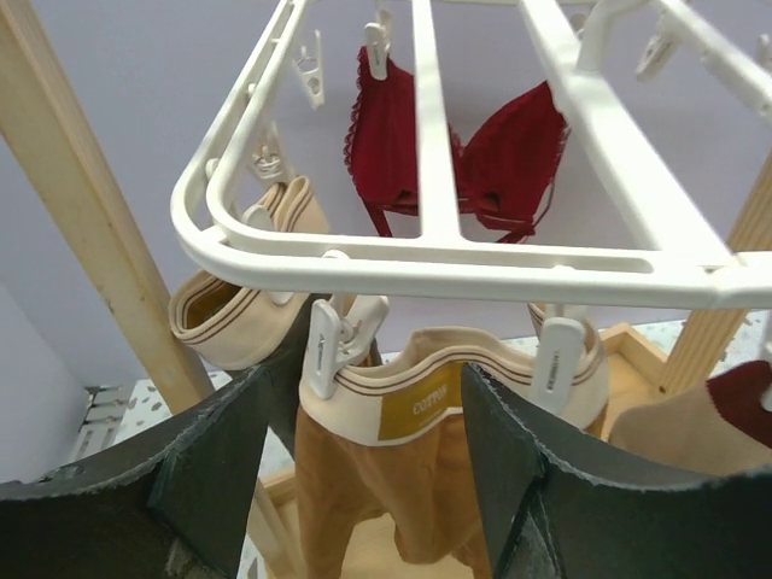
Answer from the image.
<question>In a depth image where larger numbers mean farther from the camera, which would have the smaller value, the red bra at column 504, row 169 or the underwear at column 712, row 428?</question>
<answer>The underwear</answer>
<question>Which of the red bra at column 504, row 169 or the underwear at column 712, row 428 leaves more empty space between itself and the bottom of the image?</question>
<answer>The red bra</answer>
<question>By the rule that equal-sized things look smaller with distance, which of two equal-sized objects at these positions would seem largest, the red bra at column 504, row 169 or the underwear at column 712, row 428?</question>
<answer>The underwear</answer>
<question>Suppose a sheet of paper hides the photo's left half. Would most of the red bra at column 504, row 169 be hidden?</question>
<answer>No</answer>
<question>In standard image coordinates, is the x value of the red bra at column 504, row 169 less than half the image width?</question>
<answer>No</answer>
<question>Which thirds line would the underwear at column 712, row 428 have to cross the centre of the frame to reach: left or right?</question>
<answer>Left</answer>
